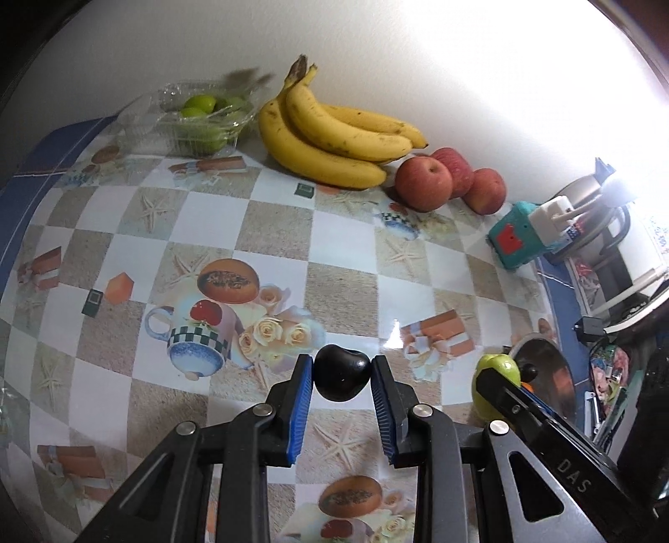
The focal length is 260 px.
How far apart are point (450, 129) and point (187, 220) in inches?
15.82

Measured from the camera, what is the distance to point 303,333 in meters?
0.20

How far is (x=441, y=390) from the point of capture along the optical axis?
21.9 cm

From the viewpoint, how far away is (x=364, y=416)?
190 millimetres

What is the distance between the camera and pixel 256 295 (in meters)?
0.20

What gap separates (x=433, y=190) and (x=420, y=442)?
0.29m

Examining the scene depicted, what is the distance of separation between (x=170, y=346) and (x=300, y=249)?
5.58 inches

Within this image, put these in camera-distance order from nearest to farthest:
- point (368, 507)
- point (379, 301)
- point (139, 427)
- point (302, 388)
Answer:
point (302, 388) → point (139, 427) → point (368, 507) → point (379, 301)

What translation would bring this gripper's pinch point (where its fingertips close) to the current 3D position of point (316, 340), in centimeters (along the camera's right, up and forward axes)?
(-1.8, -0.2, 7.4)

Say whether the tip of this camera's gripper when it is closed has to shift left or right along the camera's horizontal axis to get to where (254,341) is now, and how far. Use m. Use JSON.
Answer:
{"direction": "left", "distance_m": 0.065}

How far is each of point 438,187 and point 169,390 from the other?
0.34 meters

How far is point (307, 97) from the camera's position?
22.5 cm

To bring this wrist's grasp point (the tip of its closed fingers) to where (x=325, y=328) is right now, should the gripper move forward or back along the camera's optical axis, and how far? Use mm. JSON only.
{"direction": "forward", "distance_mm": 80}

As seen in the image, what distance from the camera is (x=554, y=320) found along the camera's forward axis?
34.0 centimetres

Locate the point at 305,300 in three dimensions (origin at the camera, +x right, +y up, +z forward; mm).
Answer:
(-28, -6, 215)

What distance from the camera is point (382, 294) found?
0.24 meters

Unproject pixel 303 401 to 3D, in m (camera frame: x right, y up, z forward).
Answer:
(-0.013, -0.039, 0.087)

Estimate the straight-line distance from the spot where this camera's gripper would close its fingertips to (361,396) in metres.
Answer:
0.08

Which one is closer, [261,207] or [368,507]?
[368,507]

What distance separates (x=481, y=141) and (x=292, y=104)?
1.069ft

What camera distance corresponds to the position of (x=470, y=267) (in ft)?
0.99

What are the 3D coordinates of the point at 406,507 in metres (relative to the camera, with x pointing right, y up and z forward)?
(0.059, -0.187, 0.162)

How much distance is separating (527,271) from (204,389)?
492mm

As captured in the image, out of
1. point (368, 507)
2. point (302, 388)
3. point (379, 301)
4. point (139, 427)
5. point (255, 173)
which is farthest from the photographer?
point (255, 173)

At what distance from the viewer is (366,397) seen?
0.20m

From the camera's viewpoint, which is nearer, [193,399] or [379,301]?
[193,399]

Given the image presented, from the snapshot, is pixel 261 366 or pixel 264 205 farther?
pixel 264 205
